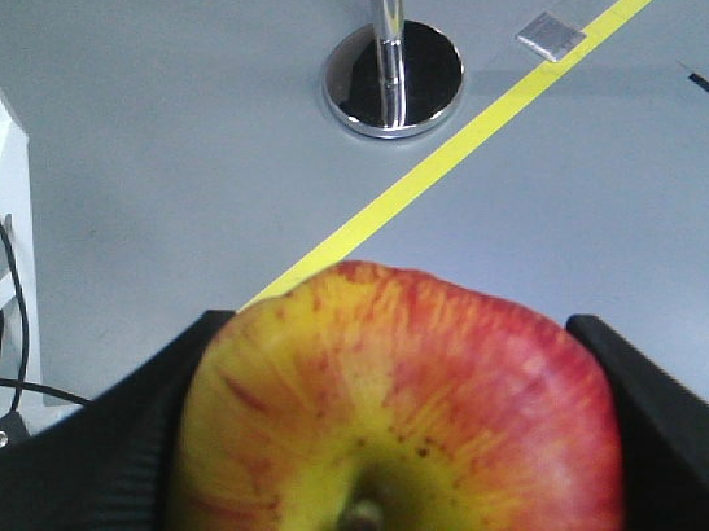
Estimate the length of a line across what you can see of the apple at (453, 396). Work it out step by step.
Actual size ≈ 6.3 cm
Endpoints: (187, 396), (611, 396)
Size in the image = 611 - 187 = 424 px
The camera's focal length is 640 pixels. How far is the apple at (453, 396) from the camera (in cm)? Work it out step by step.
Depth = focal length × actual size / size in the image = 640 × 6.3 / 424 = 9.5 cm
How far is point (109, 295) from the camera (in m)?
1.212
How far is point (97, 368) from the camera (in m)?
1.144
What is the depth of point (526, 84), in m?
1.418
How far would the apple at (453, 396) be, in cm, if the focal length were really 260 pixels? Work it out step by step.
Depth = focal length × actual size / size in the image = 260 × 6.3 / 424 = 3.9 cm
